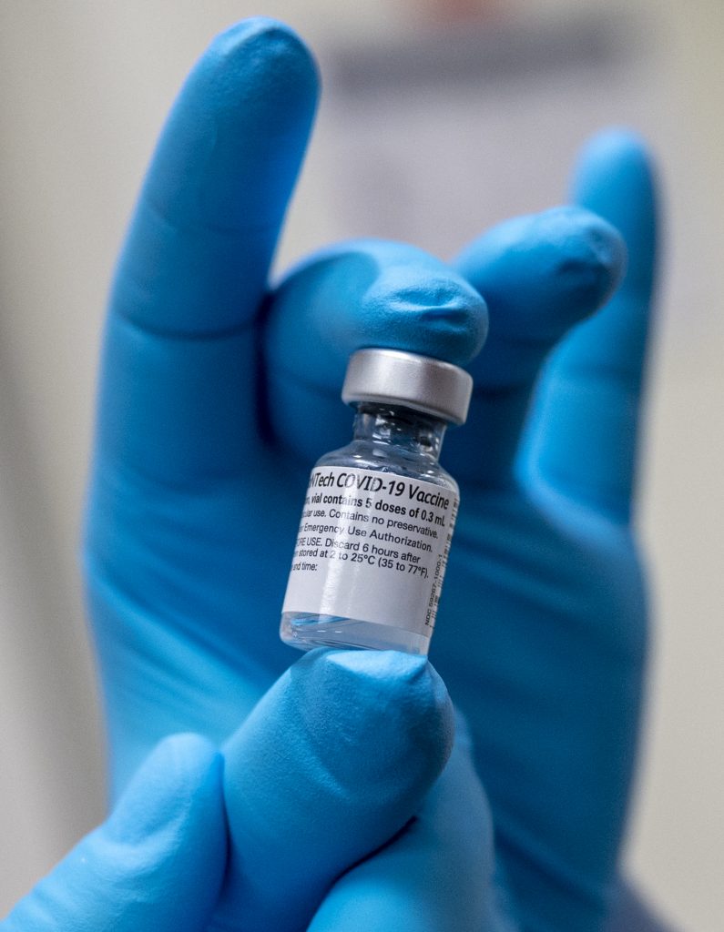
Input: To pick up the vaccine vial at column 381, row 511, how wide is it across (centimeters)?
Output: 1.6 cm
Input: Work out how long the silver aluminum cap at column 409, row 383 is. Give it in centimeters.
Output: 1.4 cm
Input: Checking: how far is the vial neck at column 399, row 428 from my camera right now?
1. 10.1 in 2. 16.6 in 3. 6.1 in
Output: 3.
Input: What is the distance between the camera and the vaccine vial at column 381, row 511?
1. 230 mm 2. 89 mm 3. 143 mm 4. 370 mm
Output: 3.
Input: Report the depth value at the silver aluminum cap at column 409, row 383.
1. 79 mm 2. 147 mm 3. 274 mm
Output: 2.
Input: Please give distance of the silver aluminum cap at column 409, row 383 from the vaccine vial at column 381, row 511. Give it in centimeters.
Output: 1.5 cm
